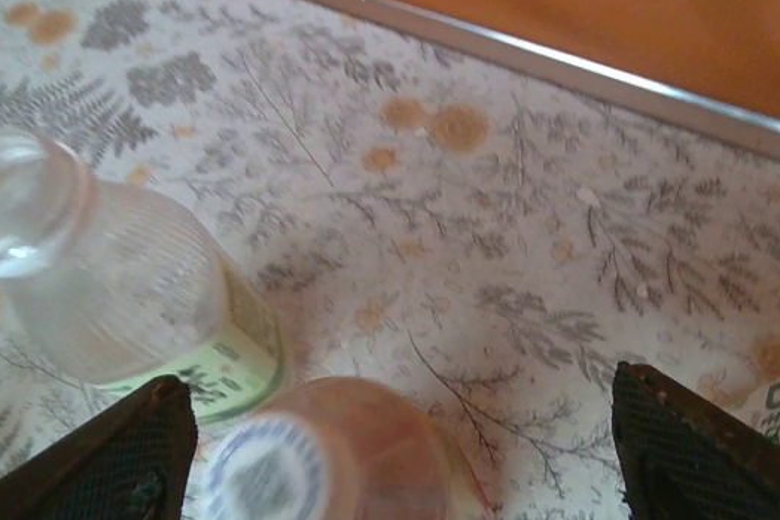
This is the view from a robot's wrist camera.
gripper lateral delta to the white cap @ (265, 484) = 1.1 inches left
fingers-to-white cap @ (265, 484) vertical offset, tool frame = 1.2 inches down
the white cap @ (265, 484) camera range = 4.6 inches
